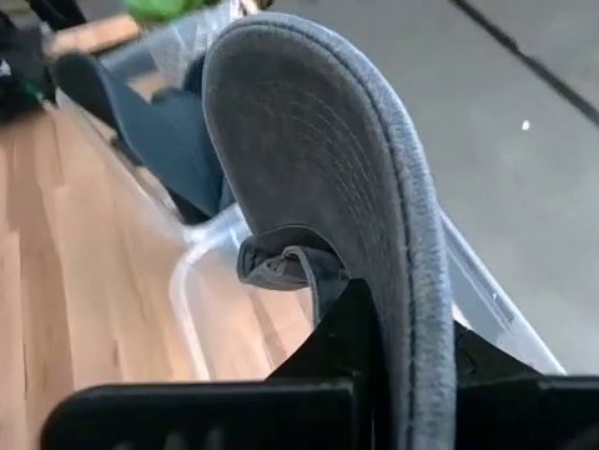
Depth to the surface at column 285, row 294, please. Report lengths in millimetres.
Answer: It's 429 millimetres away.
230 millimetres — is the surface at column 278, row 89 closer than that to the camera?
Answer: Yes
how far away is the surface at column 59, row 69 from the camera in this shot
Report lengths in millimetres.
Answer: Around 345 millimetres.
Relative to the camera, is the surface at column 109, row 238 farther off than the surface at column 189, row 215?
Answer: Yes
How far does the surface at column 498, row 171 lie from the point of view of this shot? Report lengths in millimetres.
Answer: Around 1484 millimetres.
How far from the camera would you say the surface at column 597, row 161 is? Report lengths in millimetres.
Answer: I'd say 1445 millimetres.
